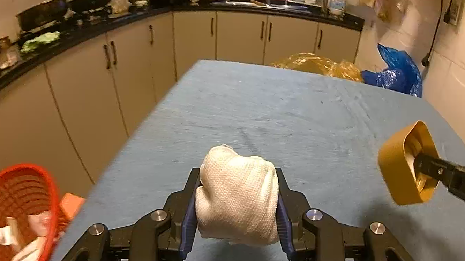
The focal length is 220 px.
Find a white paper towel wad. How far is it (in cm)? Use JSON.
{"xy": [237, 195], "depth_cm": 8.3}
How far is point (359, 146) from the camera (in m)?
0.29
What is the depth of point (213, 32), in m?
1.52
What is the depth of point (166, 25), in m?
1.42
